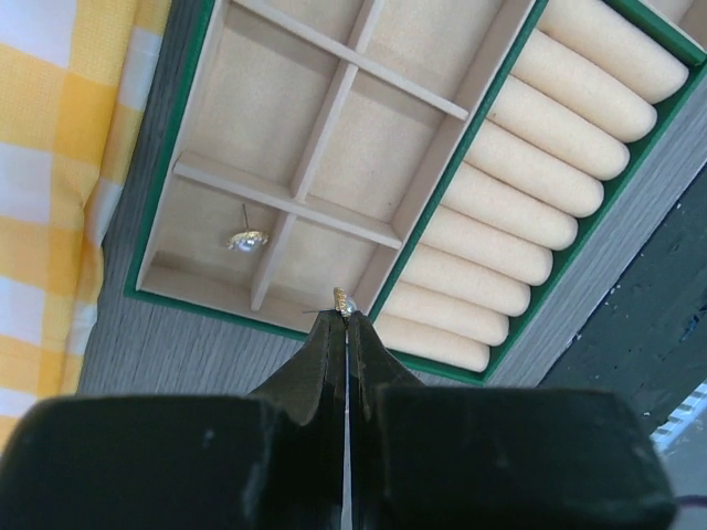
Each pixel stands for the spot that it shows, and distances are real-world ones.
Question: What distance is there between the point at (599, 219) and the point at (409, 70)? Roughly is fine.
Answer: Approx. 9 cm

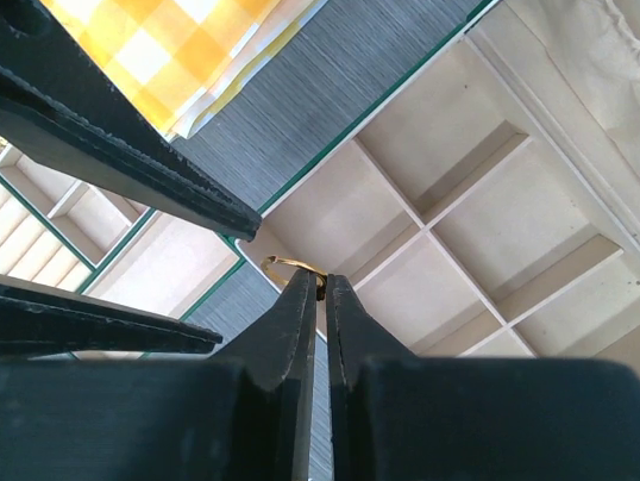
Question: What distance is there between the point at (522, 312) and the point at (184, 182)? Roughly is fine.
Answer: Approx. 23 cm

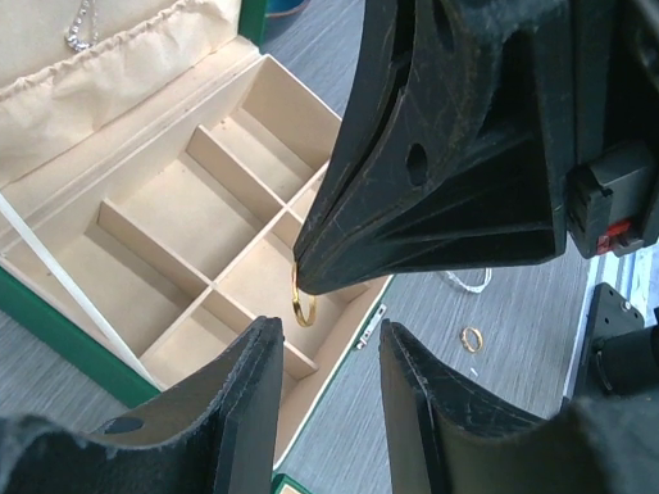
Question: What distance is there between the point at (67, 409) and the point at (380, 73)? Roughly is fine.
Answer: Approx. 25 cm

